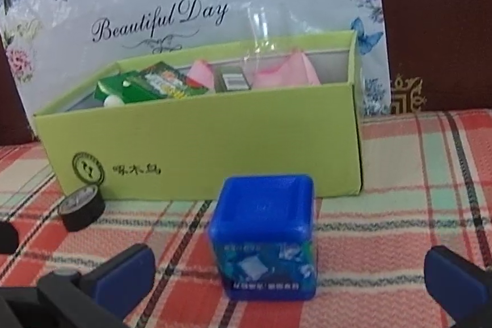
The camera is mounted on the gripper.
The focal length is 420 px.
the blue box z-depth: 211 mm
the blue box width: 53 mm
